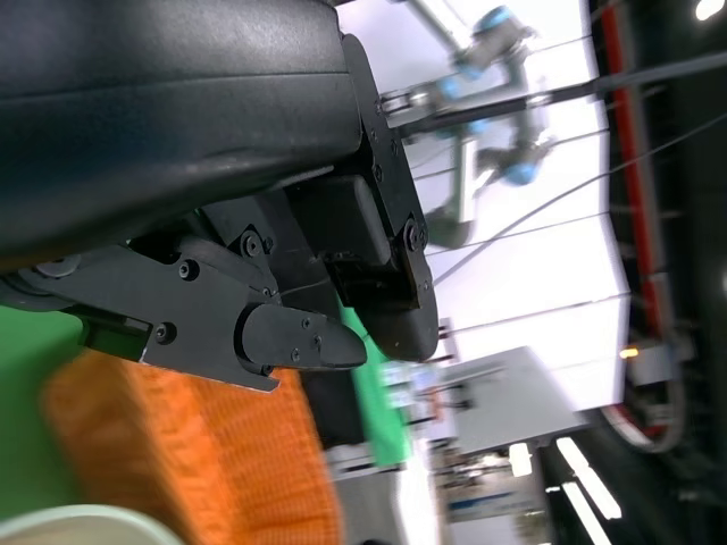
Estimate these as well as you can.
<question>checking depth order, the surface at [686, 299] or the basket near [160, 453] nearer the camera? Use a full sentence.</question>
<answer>Out of the surface at [686, 299] and the basket near [160, 453], closest to the camera is the basket near [160, 453].</answer>
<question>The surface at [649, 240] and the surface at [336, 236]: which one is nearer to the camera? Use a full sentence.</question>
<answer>Measured from the camera, the closer of the surface at [649, 240] and the surface at [336, 236] is the surface at [336, 236].</answer>
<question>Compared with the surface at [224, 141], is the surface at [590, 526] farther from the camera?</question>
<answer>Yes</answer>
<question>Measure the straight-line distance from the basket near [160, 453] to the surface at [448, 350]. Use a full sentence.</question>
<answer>The actual distance between the basket near [160, 453] and the surface at [448, 350] is close to 111.2 cm.</answer>
